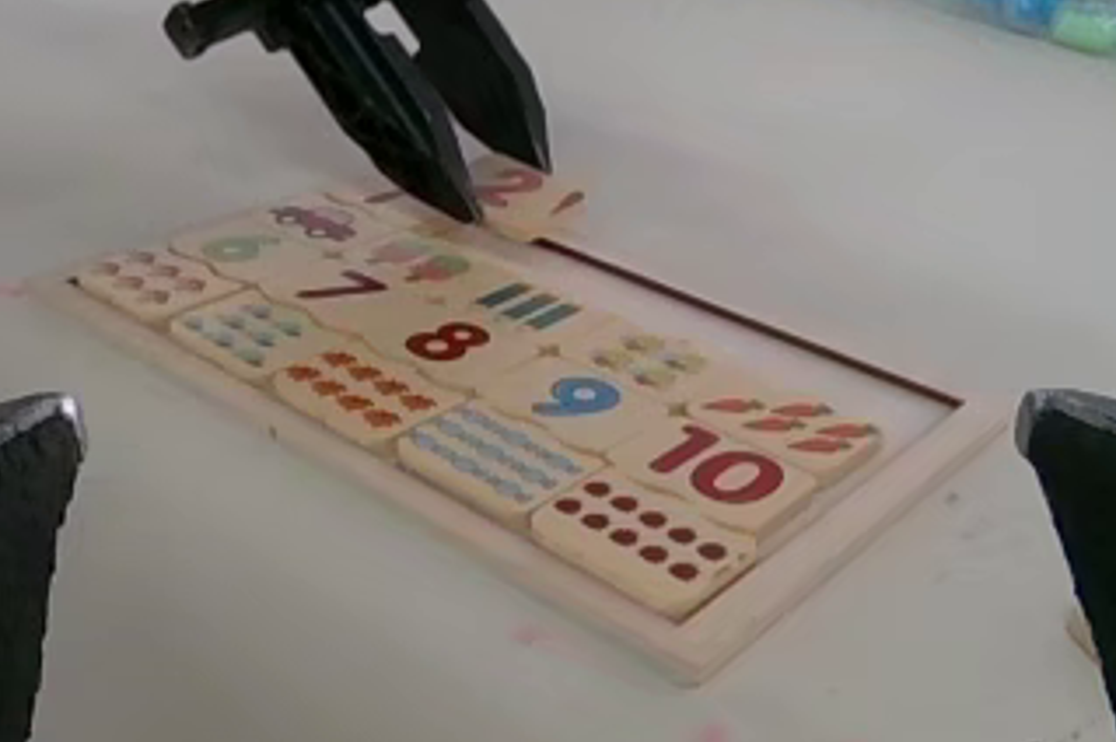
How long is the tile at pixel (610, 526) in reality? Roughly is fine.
0.04 m.

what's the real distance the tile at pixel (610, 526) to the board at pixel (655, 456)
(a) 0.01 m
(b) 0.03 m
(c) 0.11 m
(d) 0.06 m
b

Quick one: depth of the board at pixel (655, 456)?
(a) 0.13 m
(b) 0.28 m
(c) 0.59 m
b

